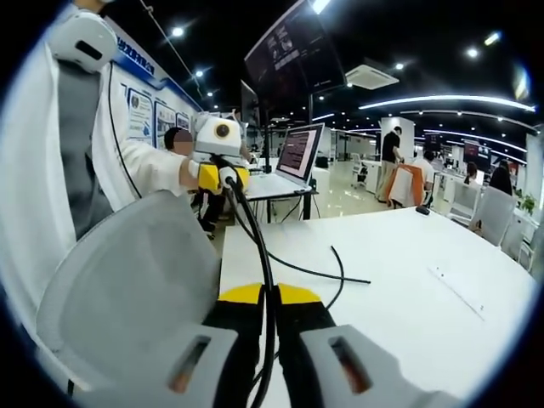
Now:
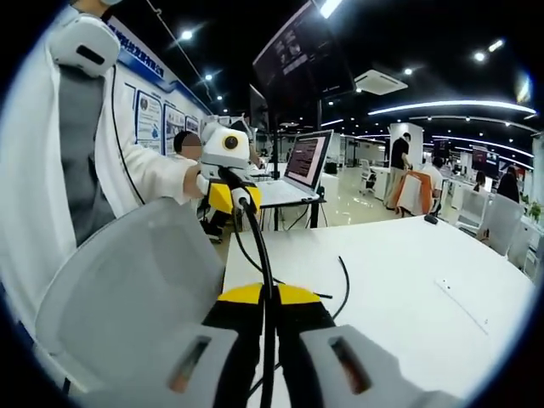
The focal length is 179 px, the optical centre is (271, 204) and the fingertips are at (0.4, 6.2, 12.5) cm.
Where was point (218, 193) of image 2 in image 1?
[207, 173]
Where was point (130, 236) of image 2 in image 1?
[128, 229]
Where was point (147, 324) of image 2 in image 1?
[147, 320]
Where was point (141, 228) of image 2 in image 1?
[139, 221]
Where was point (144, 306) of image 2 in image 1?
[144, 301]
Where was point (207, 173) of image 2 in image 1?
[199, 159]
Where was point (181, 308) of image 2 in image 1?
[179, 305]
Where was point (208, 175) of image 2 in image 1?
[199, 160]
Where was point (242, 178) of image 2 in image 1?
[233, 162]
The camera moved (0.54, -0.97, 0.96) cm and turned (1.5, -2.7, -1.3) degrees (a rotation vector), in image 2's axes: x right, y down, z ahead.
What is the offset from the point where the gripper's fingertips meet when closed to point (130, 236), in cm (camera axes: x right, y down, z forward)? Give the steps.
Same point in image 1: (128, 229)
Lens distortion: significant, but it mostly cancels in the depth
Corrected for the turn = (128, 229) rotated by (-1.5, 2.7, 1.3) degrees = (140, 230)
Parallax in x = 140 − 130 = 10 px
Pixels from centre = 140 − 271 = -131 px
Depth = (focal length × move right − pixels from centre × move ahead) ÷ parallax = (179 × 0.54 − (-131) × 0.96) ÷ 10 = (96.66 − (-125.76)) ÷ 10 = 222.42 ÷ 10 = 22.2 cm
Right of the camera ≈ -23.0 cm
Down from the camera ≈ 5.2 cm
Offset = (right, down, depth) − fingertips = (-23.0, 5.2, 22.2) − (0.4, 6.2, 12.5) = (-23.4, -1.0, 9.7) cm
Is that point where the fingertips would close? no
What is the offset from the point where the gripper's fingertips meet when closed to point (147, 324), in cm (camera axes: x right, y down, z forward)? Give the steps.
Same point in image 1: (147, 320)
Lens distortion: too large to triangulate
Estimated depth ≈ 17.5 cm
Right of the camera ≈ -18.7 cm
Down from the camera ≈ 18.1 cm
Offset = (right, down, depth) − fingertips = (-18.7, 18.1, 17.5) − (0.4, 6.2, 12.5) = (-19.1, 11.9, 5.0) cm
Is that point where the fingertips would close? no
